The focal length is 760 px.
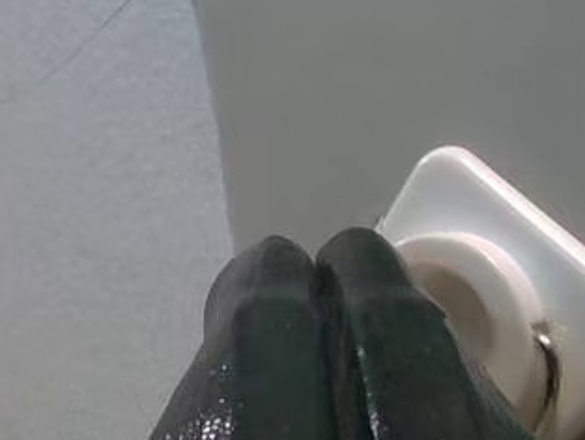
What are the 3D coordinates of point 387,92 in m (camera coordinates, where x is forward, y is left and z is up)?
(0.125, -0.016, 0.021)

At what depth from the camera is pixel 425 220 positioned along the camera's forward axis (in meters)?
0.113

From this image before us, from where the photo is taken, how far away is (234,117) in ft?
0.522

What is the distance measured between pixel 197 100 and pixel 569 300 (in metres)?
0.098

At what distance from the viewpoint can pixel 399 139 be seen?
12.4 centimetres

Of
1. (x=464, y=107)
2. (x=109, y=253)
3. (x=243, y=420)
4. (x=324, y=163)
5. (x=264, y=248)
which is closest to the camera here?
(x=243, y=420)

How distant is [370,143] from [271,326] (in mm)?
65

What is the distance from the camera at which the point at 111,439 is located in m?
0.207

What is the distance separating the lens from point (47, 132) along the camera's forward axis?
223 mm

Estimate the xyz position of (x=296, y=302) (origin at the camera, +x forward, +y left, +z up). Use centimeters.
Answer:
(7.5, 0.0, -0.8)

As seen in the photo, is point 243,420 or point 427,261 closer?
point 243,420

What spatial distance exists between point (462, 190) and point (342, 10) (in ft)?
0.139

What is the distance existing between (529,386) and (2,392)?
21.5 centimetres

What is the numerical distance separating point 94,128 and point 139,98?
0.024m

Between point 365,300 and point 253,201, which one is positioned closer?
point 365,300

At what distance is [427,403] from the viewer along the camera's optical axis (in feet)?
0.205

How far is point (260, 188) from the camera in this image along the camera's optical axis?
154 mm

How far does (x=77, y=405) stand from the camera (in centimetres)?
22.2

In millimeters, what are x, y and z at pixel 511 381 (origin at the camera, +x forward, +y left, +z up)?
(101, -29, -21)

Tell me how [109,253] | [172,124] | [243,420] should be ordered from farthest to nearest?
[109,253], [172,124], [243,420]

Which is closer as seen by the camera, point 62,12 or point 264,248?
point 264,248

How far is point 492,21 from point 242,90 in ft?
0.201

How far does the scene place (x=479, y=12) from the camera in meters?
0.111
